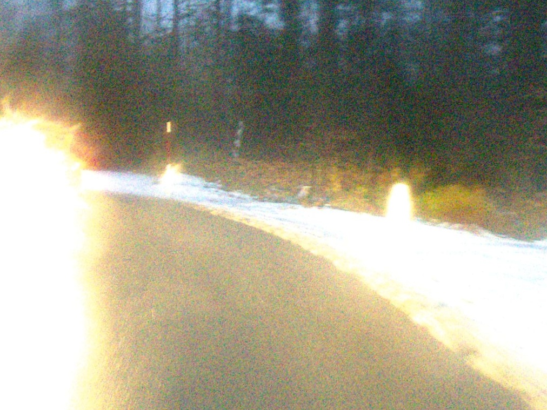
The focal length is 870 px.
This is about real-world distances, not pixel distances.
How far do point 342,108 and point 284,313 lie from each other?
4290 cm

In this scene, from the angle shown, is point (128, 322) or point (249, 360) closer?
point (249, 360)

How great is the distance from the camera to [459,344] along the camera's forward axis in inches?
268

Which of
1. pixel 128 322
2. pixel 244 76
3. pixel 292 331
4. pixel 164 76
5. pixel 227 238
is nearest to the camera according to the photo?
pixel 292 331

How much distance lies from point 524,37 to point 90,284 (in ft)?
72.6

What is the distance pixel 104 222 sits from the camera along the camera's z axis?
65.7ft

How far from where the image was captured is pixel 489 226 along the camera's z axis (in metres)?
19.1

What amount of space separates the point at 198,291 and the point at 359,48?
4160cm

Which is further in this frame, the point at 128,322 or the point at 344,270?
the point at 344,270

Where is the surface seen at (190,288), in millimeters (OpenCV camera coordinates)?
(-938, 901, 10136)

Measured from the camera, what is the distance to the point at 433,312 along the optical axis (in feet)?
26.1

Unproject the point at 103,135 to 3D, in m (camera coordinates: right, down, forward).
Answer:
(-8.41, -3.28, 43.91)

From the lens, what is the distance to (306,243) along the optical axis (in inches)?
554

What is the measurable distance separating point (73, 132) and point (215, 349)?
1523 inches

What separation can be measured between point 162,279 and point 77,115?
3562 cm

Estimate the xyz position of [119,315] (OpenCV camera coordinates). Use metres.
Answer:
(-1.48, 1.02, 8.68)

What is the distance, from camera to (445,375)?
20.0 feet

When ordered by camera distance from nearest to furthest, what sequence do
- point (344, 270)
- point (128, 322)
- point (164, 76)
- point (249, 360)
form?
1. point (249, 360)
2. point (128, 322)
3. point (344, 270)
4. point (164, 76)

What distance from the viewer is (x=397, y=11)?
165 feet

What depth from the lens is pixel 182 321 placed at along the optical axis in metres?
8.26

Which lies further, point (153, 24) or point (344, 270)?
point (153, 24)

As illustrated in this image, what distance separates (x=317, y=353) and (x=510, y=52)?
2421cm

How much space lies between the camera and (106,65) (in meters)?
44.7
